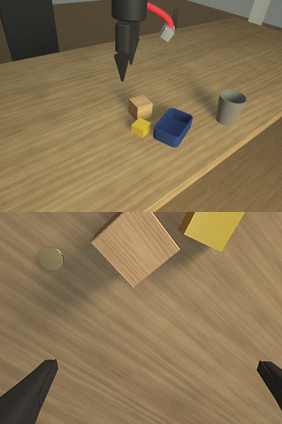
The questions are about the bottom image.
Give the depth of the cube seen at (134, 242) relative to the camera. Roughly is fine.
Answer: 16cm
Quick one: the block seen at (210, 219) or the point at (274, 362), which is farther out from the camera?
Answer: the point at (274, 362)
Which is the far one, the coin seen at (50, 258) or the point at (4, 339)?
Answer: the point at (4, 339)
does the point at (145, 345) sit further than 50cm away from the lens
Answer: no
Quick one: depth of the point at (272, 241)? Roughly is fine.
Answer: 22cm
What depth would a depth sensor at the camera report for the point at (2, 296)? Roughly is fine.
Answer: 22cm
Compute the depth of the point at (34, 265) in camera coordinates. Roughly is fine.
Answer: 21cm
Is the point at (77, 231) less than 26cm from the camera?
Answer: yes
